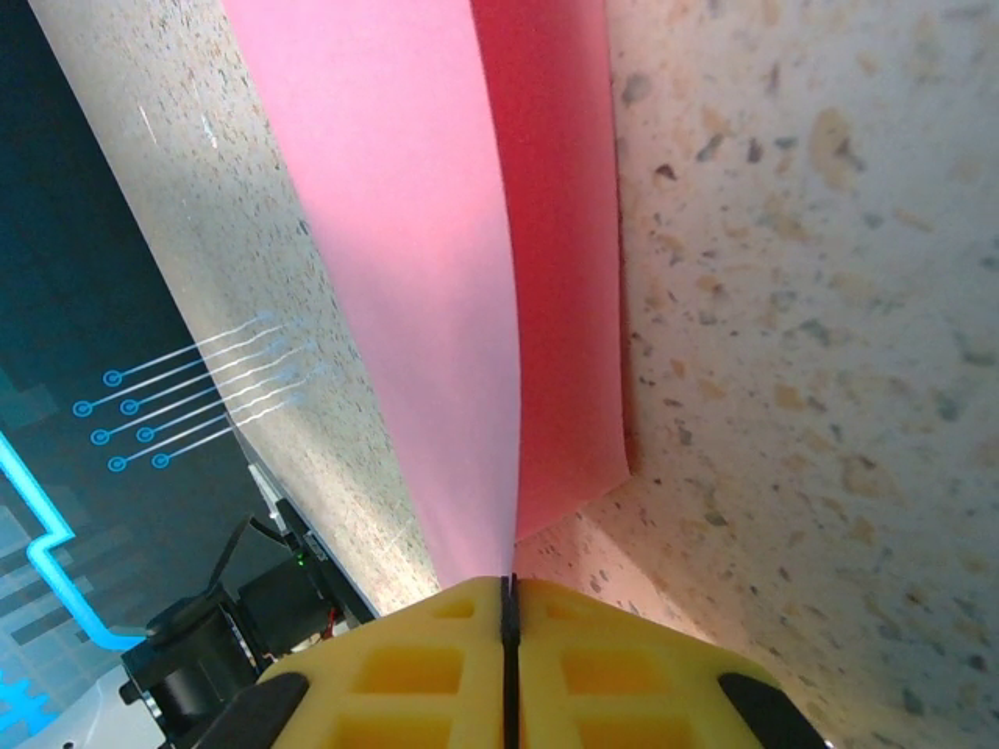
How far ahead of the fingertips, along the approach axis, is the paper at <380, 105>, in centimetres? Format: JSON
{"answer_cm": 3}
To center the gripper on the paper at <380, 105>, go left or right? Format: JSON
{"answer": "left"}
